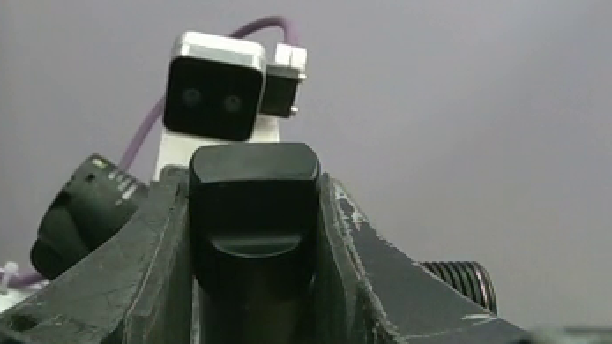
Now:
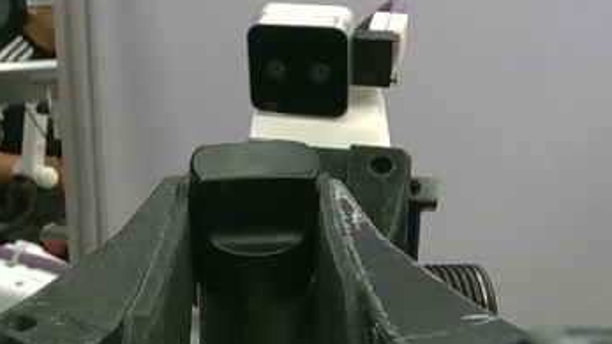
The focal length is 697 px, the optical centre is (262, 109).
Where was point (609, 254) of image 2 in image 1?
[404, 241]
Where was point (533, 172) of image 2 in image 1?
[351, 166]
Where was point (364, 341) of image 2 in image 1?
on the gripper
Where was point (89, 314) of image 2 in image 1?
on the gripper
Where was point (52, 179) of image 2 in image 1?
out of view
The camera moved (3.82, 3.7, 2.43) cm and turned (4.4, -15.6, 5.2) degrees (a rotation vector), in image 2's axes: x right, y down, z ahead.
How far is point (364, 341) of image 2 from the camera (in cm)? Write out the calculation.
Same point in image 1: it moves with the camera, so can't triangulate
Depth ~ 7.1 cm
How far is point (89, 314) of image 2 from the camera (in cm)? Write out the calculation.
Same point in image 1: it moves with the camera, so can't triangulate
Depth ~ 7.8 cm
